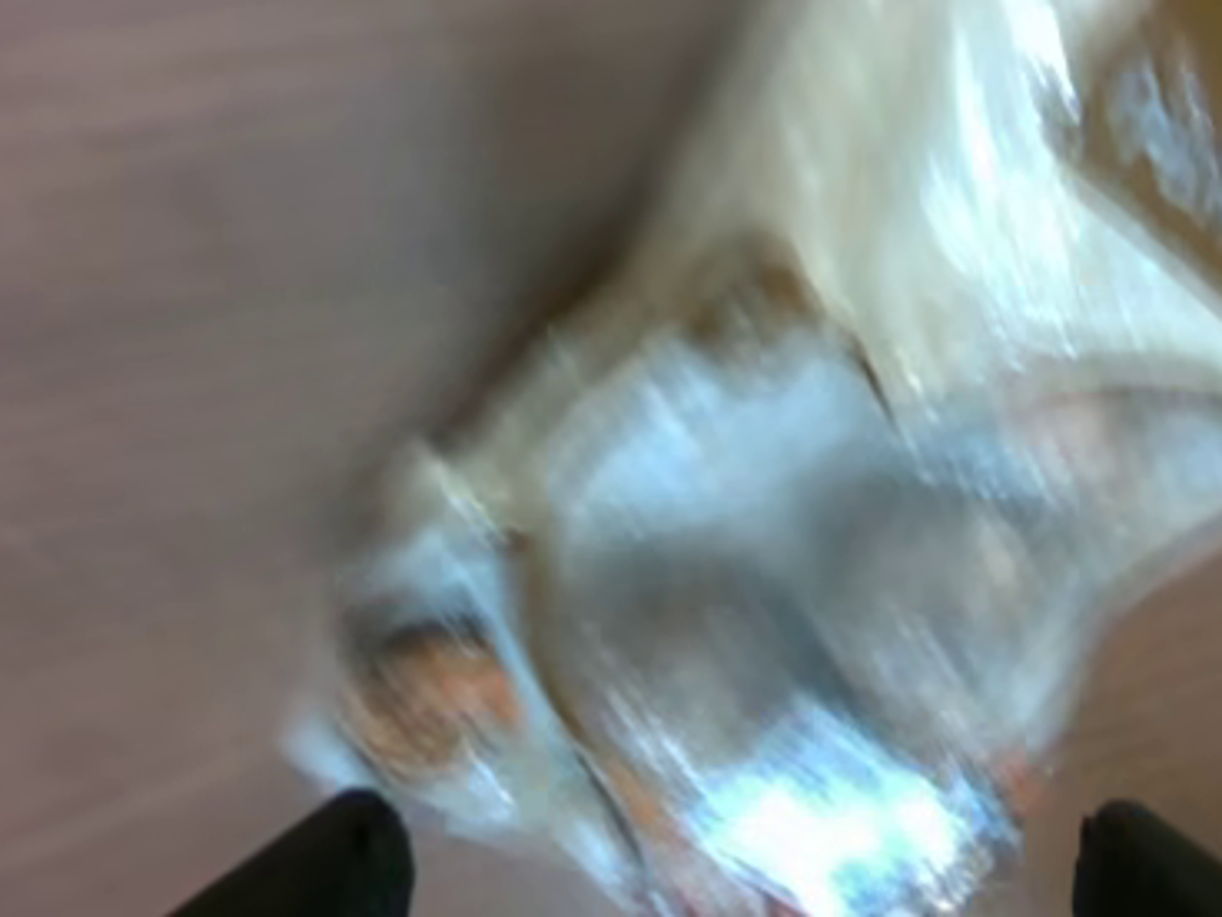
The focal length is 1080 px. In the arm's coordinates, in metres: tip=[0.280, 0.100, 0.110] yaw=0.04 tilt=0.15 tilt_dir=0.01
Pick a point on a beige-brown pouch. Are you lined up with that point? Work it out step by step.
Beige-brown pouch: at (1104, 270)
Going straight down, the gripper lands at: (659, 378)
Error right in the image ≈ 0.072 m
Error up in the image ≈ 0.024 m
Image right, in the arm's axes = (cos(yaw), sin(yaw)) = (cos(0.04), sin(0.04)) = (0.999, 0.040)
Image up, in the arm's axes = (-sin(yaw), cos(yaw)) = (-0.040, 0.999)
Move = error right × image right + error up × image up = 0.072 × (0.999, 0.040) + 0.024 × (-0.040, 0.999) = (0.071, 0.027) m
Goal = tip + move = (0.280, 0.100) + (0.071, 0.027) = (0.351, 0.127) m
Distance to move = √(0.071² + 0.027²) = 0.076 m
Lined up (within 0.02 m)? 0.076 ≥ 0.02, so no
